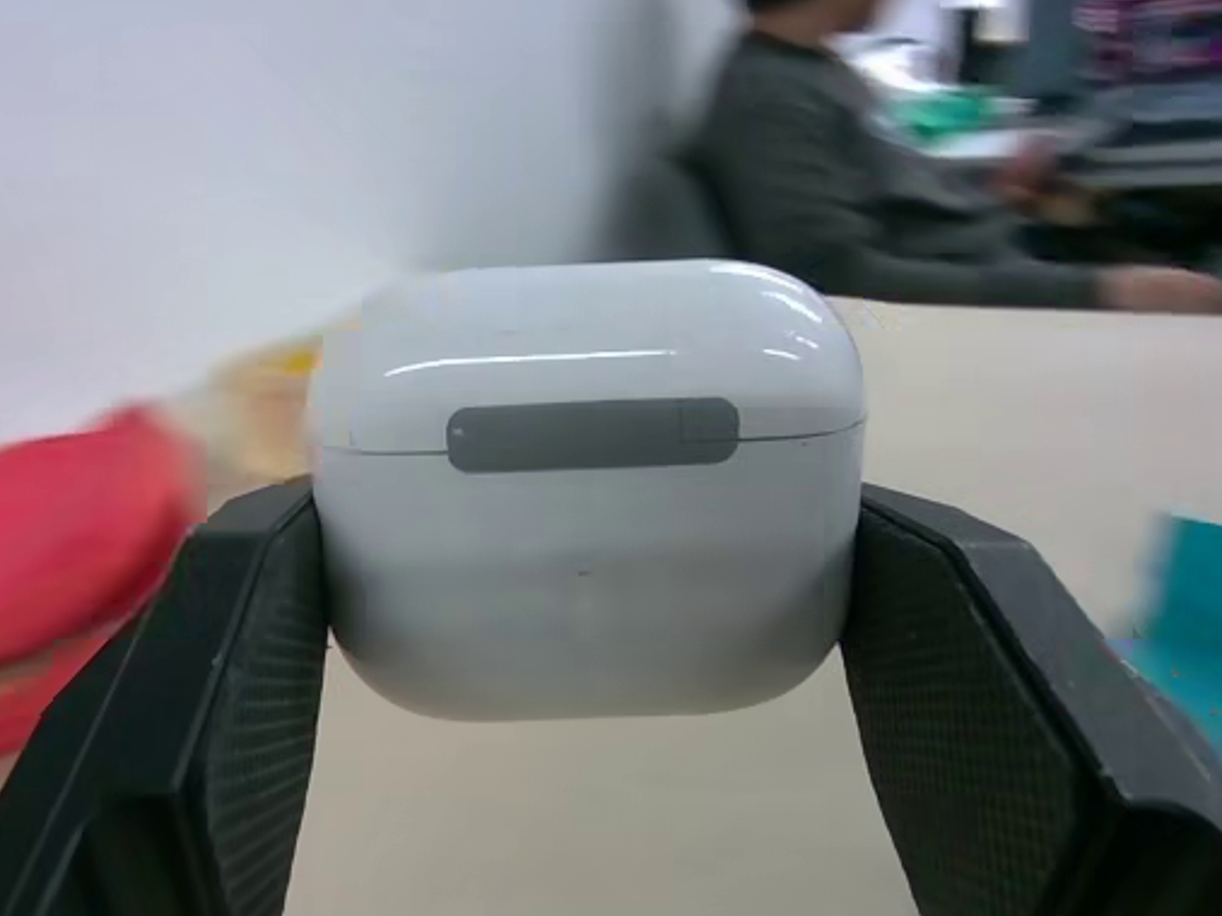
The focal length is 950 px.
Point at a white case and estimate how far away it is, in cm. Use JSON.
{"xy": [589, 468], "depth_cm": 8.2}
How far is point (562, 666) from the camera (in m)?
0.088
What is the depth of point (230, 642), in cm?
6.7
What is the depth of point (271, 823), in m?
0.073
